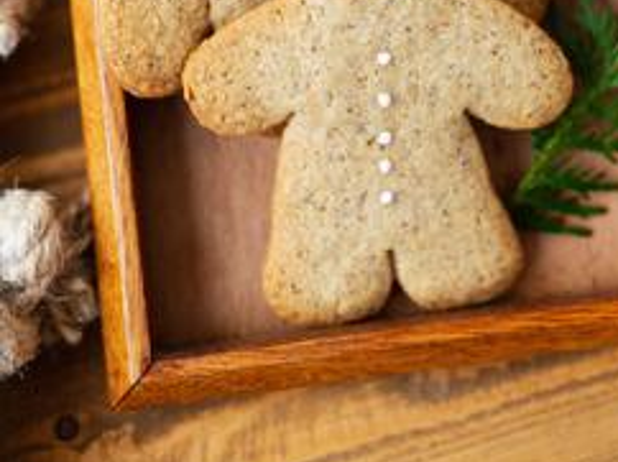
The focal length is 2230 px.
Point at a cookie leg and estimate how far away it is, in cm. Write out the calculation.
Location: (323, 274)
Opposite edges: (266, 256), (386, 294)
Size in pixels = sqrt((386 - 266)**2 + (294 - 256)**2) = 126 px
True size ~ 2.9 cm
Distance from the camera = focal length * true size / size in pixels = 2230 * 2.9 / 126 = 51.3 cm
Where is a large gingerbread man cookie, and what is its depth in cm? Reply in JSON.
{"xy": [379, 108], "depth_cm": 52.0}
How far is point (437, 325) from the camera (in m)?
0.523
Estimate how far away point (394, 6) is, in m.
0.516
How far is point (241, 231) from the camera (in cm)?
54.2
